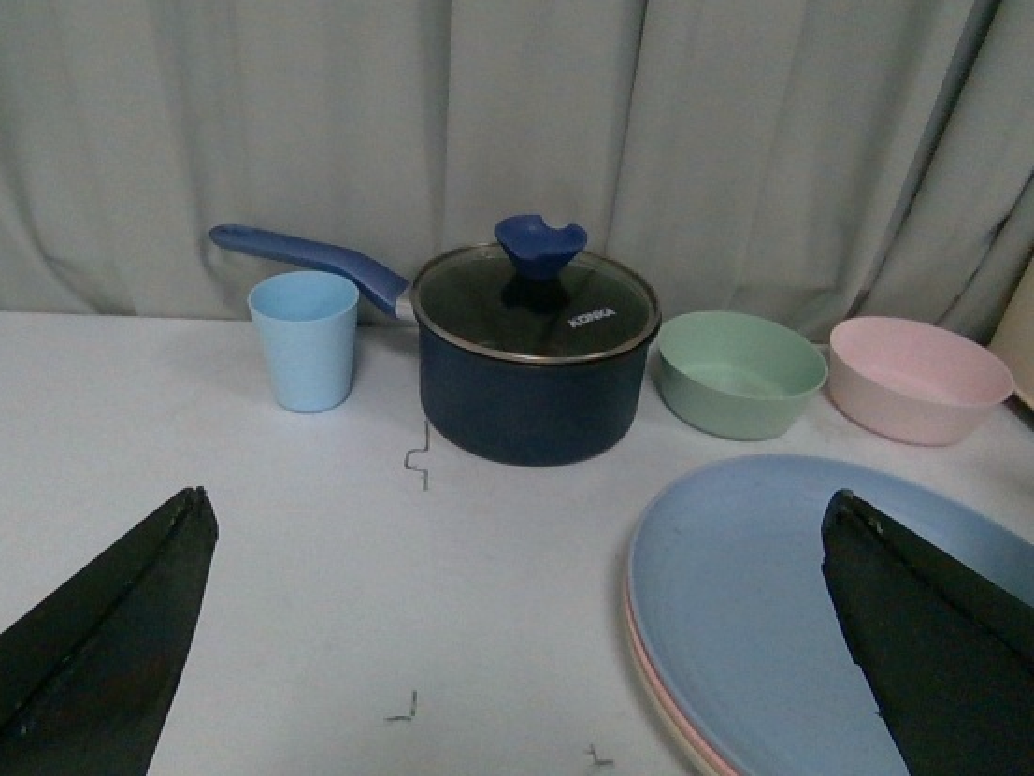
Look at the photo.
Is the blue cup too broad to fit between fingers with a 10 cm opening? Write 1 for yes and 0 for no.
0

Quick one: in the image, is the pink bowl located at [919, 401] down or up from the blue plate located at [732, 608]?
up

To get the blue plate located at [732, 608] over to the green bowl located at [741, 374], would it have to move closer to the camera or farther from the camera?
farther

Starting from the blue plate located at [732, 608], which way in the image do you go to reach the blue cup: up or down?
up

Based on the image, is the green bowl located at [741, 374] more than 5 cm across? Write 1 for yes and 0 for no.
1

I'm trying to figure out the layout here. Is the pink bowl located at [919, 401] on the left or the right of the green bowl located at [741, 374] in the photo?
right

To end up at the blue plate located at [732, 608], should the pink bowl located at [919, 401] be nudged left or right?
left

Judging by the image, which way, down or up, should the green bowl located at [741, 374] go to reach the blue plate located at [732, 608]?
down

